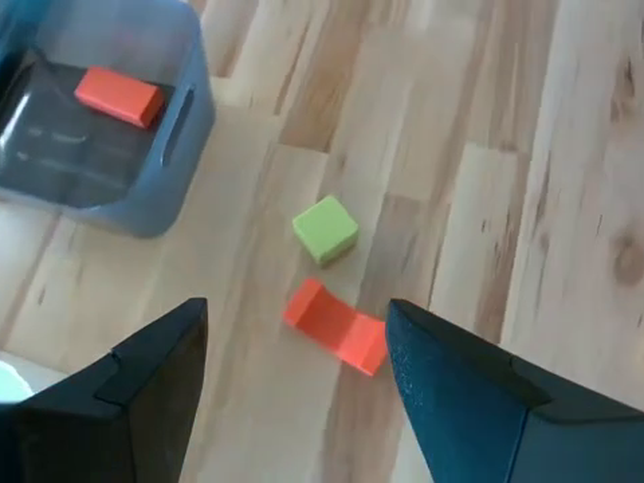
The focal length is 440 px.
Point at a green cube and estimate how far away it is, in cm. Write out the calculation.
Location: (325, 230)
Opposite edges: (309, 206), (342, 252)
Span in pixels = √((342 − 309)² + (252 − 206)²) = 57 px
Real span ≈ 3.5 cm
Distance from the camera = focal length × real span ÷ span in pixels = 440 × 3.5 ÷ 57 = 27.0 cm
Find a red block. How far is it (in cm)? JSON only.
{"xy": [336, 326], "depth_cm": 26.3}
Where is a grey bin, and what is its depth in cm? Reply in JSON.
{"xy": [168, 188], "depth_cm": 27.4}
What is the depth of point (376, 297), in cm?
27.9
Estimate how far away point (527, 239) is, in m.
0.276
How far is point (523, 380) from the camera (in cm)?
6.7
